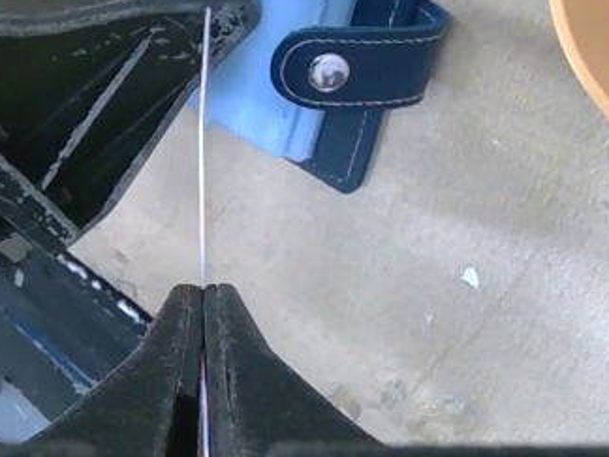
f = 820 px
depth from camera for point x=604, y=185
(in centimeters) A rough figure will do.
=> Its depth is about 20 centimeters.
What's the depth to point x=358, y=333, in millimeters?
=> It's 267 millimeters away.
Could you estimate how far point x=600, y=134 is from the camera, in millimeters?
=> Estimated at 195 millimeters.
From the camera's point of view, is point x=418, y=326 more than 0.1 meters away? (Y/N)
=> Y.
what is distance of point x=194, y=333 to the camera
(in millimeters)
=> Around 114 millimeters.
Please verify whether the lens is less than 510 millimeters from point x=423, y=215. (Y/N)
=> Y.
